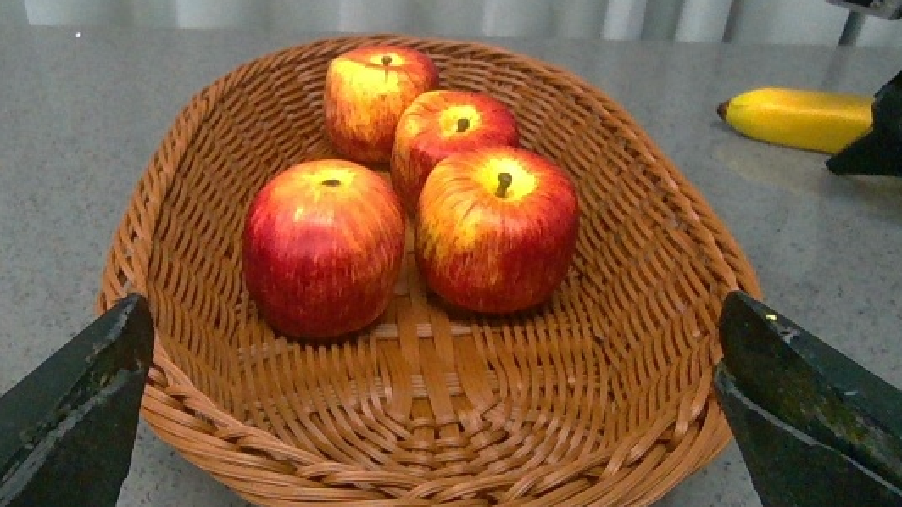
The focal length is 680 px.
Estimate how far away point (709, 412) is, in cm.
18.6
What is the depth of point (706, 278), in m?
0.249
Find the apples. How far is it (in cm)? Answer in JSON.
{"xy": [495, 228], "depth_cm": 26.7}
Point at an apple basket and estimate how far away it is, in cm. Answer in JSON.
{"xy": [431, 494], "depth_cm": 16.5}
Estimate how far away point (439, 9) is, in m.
0.696
